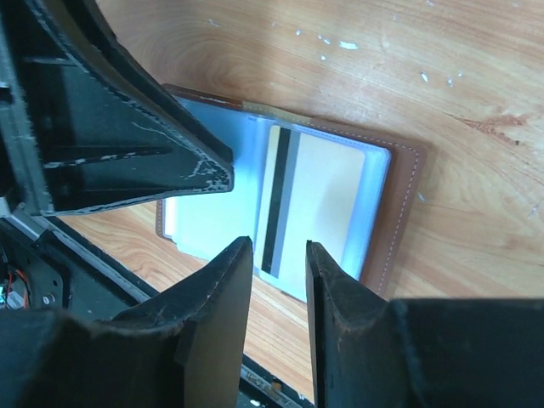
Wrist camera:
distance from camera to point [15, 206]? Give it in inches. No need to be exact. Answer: I'd say 6 in.
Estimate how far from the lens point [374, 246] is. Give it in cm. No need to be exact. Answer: 19 cm from the camera.
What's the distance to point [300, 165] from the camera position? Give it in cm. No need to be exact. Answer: Roughly 18 cm from the viewpoint.
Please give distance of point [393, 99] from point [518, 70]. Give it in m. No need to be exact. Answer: Around 0.05 m, point to point.
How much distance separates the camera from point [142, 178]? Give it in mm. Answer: It's roughly 173 mm from the lens.
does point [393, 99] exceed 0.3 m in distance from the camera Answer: No.
